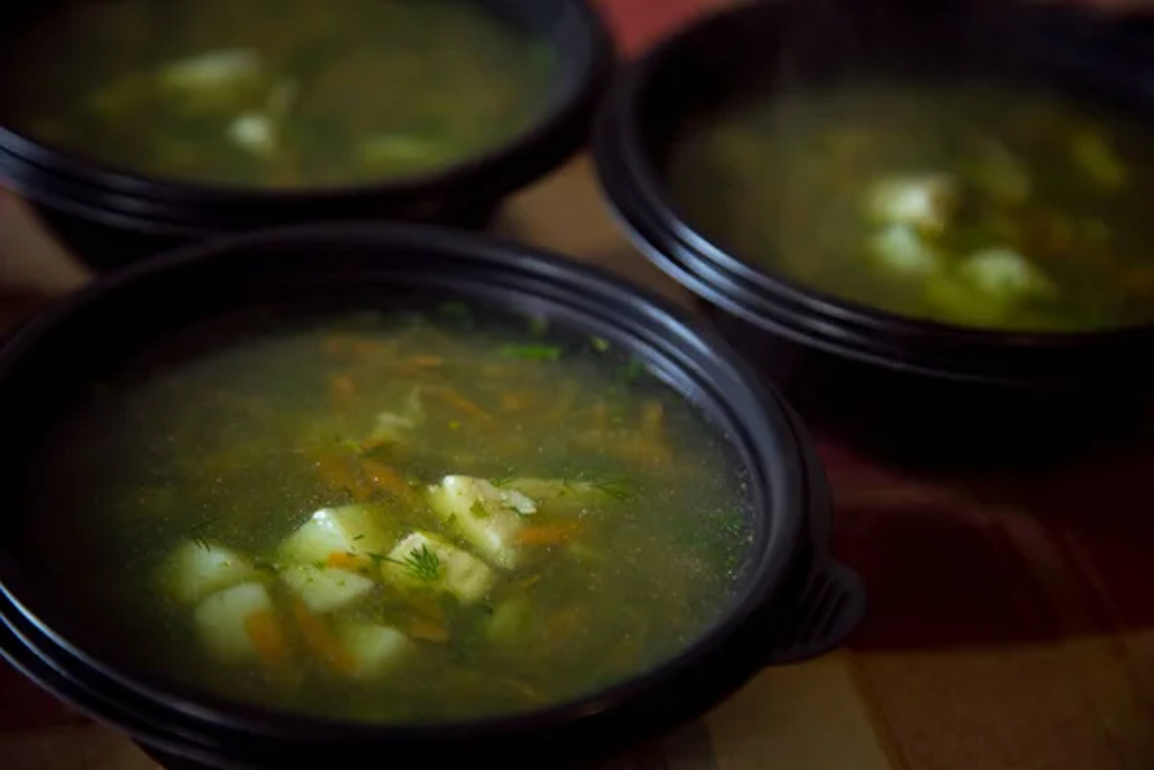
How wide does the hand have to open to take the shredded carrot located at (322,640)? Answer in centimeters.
approximately 0.5 centimetres

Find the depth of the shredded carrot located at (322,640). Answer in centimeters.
approximately 40.0 centimetres

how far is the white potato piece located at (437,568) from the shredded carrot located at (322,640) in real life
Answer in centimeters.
approximately 2.7 centimetres

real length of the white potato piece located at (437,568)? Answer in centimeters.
approximately 2.1 centimetres

